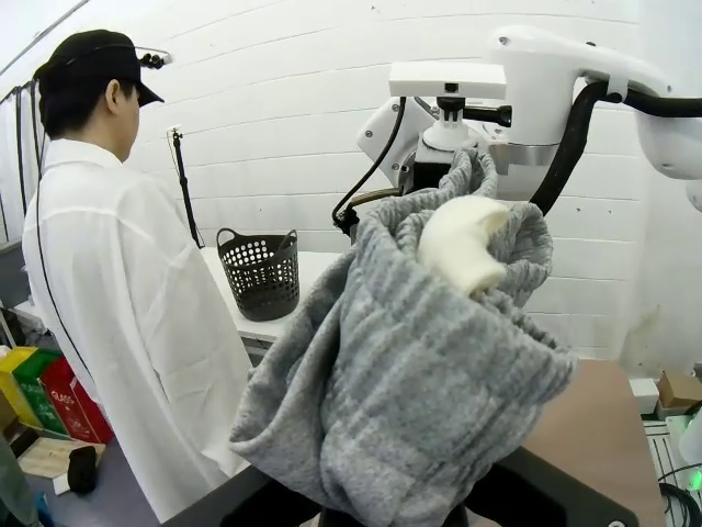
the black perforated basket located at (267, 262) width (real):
20.4 centimeters
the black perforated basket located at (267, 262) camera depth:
105.5 centimeters
